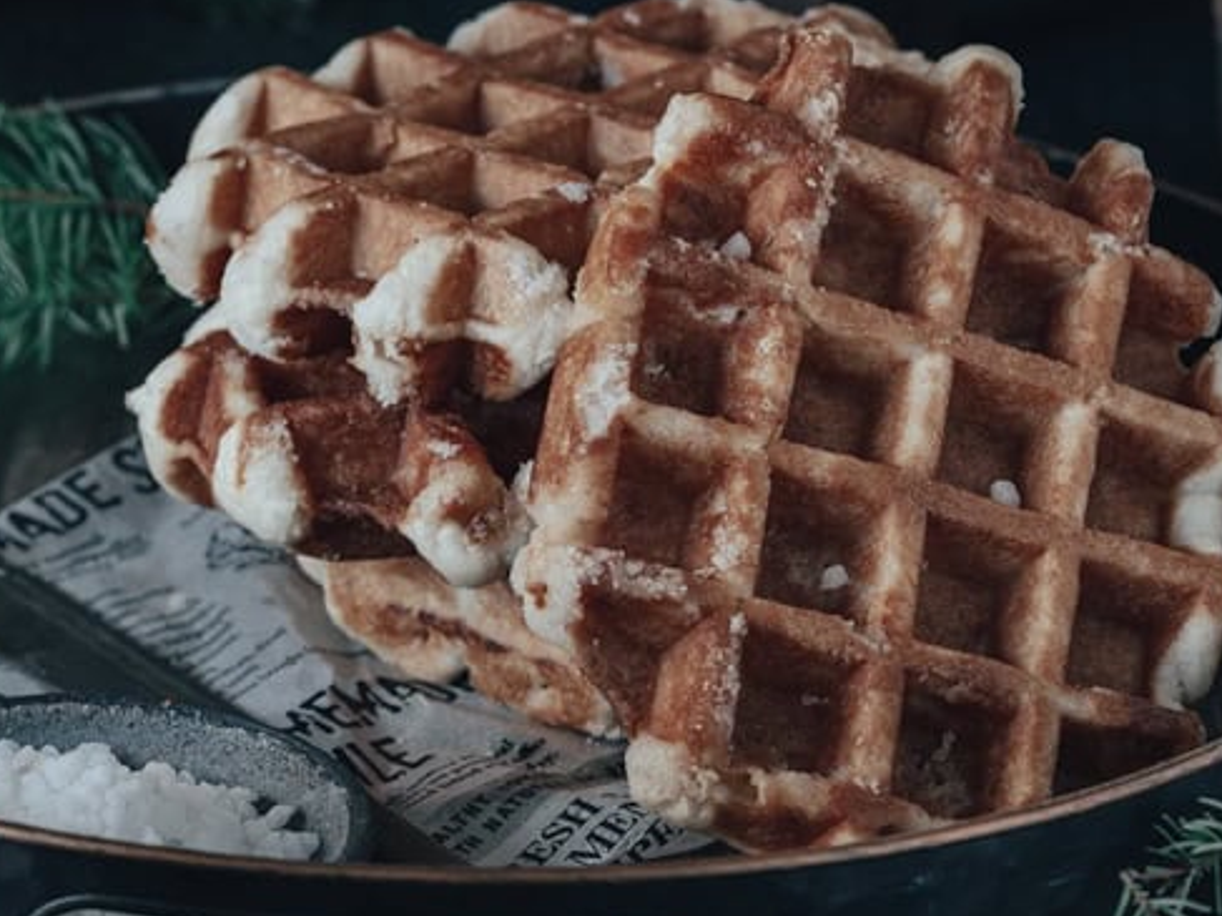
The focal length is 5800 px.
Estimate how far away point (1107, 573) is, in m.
0.799
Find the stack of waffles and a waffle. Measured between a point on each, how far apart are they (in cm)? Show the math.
Stack of waffles: pixel (718, 405), depth: about 79.2 cm
Waffle: pixel (498, 176), depth: about 83.4 cm
Offset in the image plane: about 4.2 cm
Depth offset = 83.4 - 79.2 = 4.2 cm
Straight-line distance = sqrt(offset in the image plane^2 + depth offset^2) = sqrt(4.2^2 + 4.2^2) = 5.9 cm
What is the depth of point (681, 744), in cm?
75.6
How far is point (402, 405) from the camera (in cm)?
80.5
